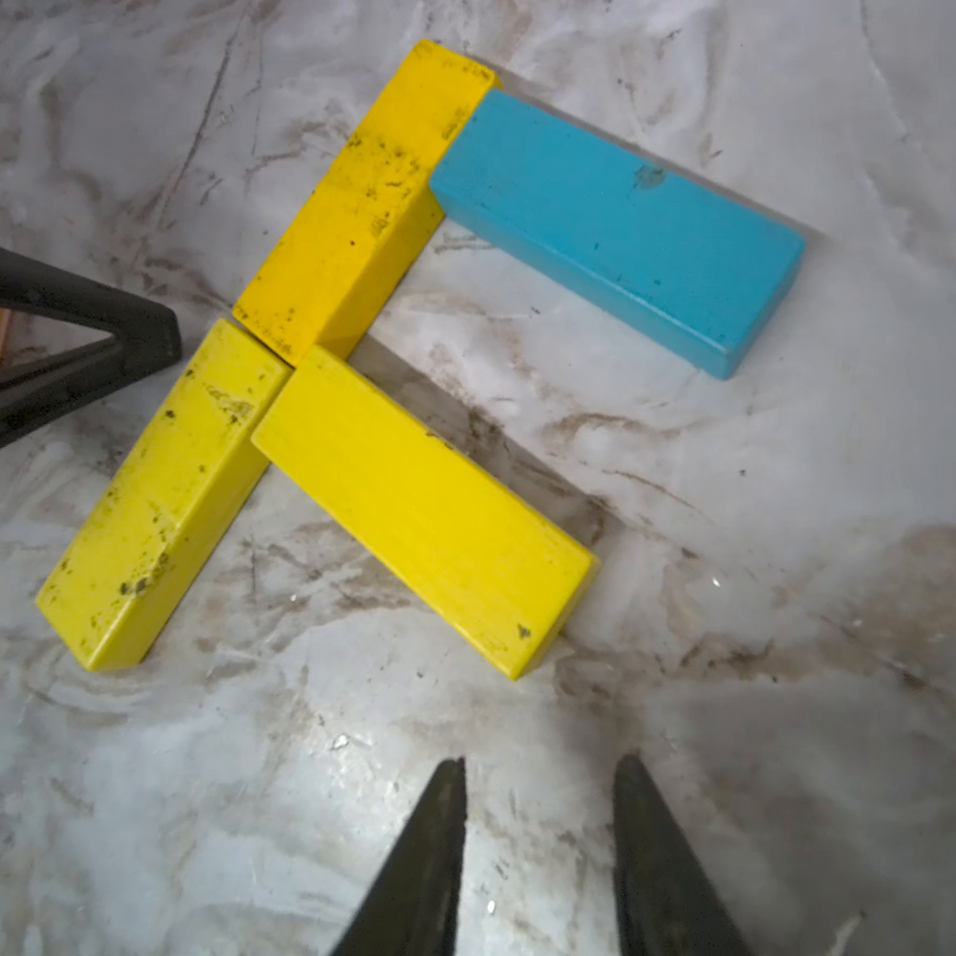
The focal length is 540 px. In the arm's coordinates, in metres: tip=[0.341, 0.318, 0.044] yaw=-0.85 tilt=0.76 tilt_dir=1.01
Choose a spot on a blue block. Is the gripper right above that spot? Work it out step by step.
Blue block: at (614, 232)
Going straight down, the gripper lands at: (573, 760)
Error right in the image: about 0.014 m
Error up in the image: about 0.107 m
Image right, in the arm's axes = (cos(yaw), sin(yaw)) = (cos(-0.85), sin(-0.85)) = (0.660, -0.751)
Image up, in the arm's axes = (-sin(yaw), cos(yaw)) = (0.751, 0.660)
Move = error right * image right + error up * image up = 0.014 * (0.660, -0.751) + 0.107 * (0.751, 0.660) = (0.090, 0.060) m
New position = tip + move = (0.341, 0.318) + (0.090, 0.060) = (0.431, 0.378) m
Distance to move = sqrt(0.090^2 + 0.060^2) = 0.108 m
Lined up (within 0.02 m)? 0.108 >= 0.02, so no
